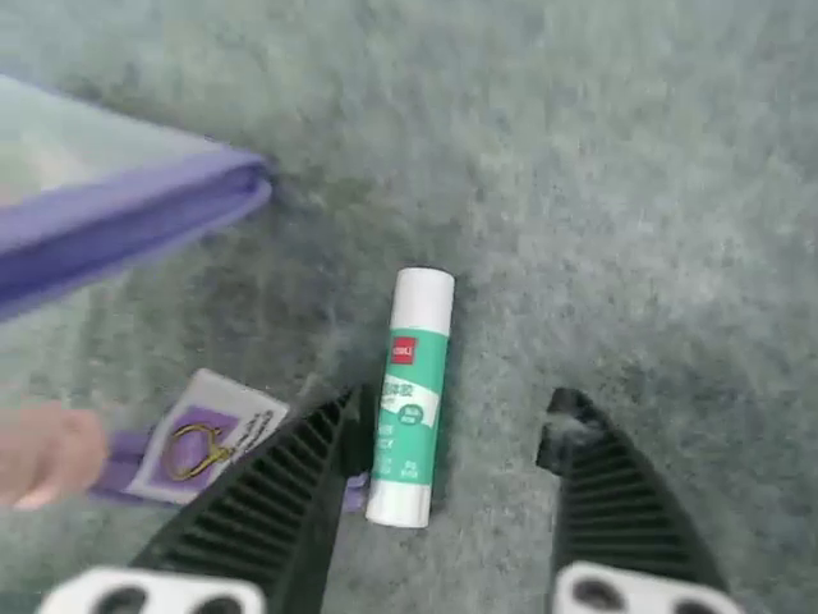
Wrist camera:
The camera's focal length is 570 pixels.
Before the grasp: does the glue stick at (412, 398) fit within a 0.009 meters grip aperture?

no

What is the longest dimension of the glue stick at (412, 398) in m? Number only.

0.08

